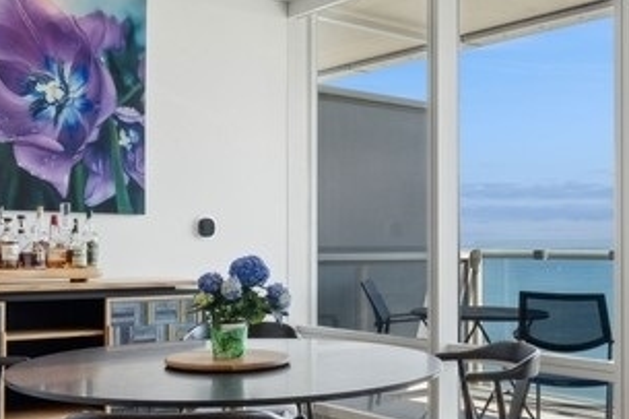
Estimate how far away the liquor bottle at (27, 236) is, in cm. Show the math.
Edges: (30, 212), (28, 269)
Actual size ~ 27.7 cm
Size in pixels = sqrt((30 - 28)**2 + (269 - 212)**2) = 57 px
Focal length ~ 830 px
Depth = focal length * actual size / size in pixels = 830 * 27.7 / 57 = 403.4 cm
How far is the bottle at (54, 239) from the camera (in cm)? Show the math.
Edges: (56, 211), (55, 268)
Actual size ~ 27.9 cm
Size in pixels = sqrt((56 - 55)**2 + (268 - 211)**2) = 57 px
Depth = focal length * actual size / size in pixels = 830 * 27.9 / 57 = 406.3 cm
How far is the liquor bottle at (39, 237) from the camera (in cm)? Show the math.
Edges: (41, 207), (38, 268)
Actual size ~ 29.6 cm
Size in pixels = sqrt((41 - 38)**2 + (268 - 207)**2) = 61 px
Depth = focal length * actual size / size in pixels = 830 * 29.6 / 61 = 402.8 cm
